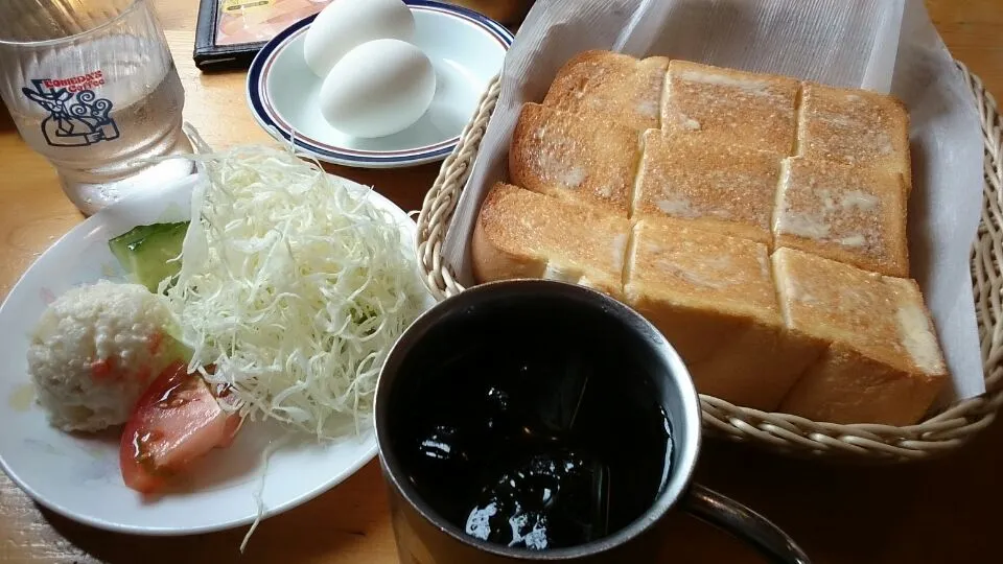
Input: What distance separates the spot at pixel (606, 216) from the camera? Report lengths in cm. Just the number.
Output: 40.0
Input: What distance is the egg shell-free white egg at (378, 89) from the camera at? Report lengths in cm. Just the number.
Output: 46.4
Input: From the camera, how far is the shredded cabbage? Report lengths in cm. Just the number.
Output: 39.9
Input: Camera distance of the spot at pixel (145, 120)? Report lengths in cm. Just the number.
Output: 44.8
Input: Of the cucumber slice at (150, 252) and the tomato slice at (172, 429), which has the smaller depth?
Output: tomato slice
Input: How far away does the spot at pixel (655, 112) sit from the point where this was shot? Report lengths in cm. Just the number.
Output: 44.3
